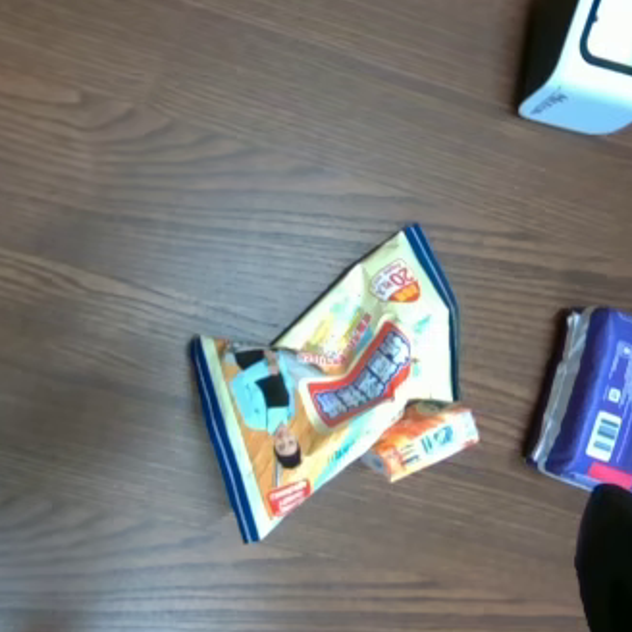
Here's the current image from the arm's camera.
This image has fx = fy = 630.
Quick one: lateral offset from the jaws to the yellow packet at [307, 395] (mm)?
45 millimetres right.
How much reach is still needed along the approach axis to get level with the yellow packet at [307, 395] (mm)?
Approximately 278 millimetres.
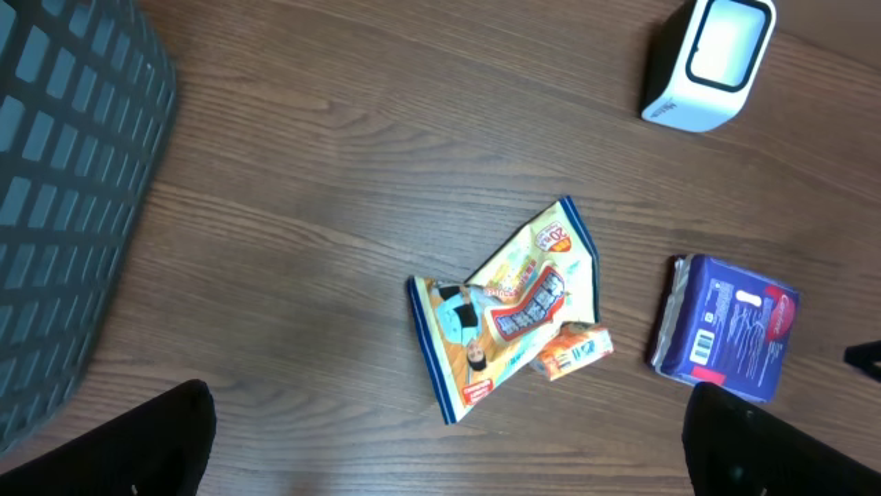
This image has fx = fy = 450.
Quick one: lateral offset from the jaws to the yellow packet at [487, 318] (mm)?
42 millimetres right.
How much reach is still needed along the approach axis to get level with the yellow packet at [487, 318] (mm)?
Approximately 278 millimetres.
